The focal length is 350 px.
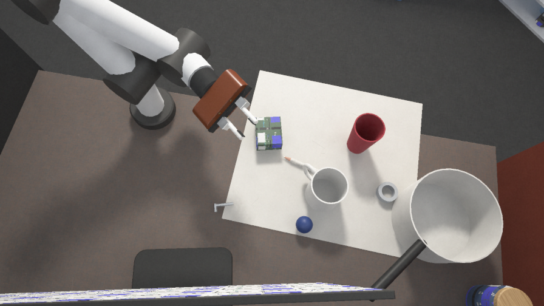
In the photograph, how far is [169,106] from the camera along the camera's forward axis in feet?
2.909

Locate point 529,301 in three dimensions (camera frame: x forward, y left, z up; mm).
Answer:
(696, -511, -295)

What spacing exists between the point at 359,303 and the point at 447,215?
0.305m

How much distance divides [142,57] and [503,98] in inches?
73.99

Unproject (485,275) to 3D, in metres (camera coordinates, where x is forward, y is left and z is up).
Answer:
(0.817, -0.498, -0.287)

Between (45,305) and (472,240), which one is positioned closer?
(45,305)

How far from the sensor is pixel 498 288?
719 millimetres

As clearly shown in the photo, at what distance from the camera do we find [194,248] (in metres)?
0.800

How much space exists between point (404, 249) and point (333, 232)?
172 mm

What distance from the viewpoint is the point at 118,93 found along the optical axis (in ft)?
2.512

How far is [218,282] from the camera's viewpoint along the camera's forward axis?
77.8 centimetres

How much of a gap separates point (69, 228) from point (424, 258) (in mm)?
817

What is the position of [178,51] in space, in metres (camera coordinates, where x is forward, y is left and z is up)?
(0.710, 0.189, 0.206)

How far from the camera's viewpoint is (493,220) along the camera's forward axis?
0.769 metres

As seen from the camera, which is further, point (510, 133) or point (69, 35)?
point (510, 133)

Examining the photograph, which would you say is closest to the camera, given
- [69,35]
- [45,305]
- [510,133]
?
[45,305]

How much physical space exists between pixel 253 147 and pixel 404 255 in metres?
0.427

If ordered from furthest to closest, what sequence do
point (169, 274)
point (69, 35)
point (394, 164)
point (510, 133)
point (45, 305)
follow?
point (510, 133), point (394, 164), point (169, 274), point (69, 35), point (45, 305)

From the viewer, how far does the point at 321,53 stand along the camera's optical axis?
190.6 cm

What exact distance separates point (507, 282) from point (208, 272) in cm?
78.0

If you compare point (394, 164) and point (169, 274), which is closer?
point (169, 274)

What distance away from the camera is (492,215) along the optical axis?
2.533 ft

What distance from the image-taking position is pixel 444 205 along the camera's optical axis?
863mm
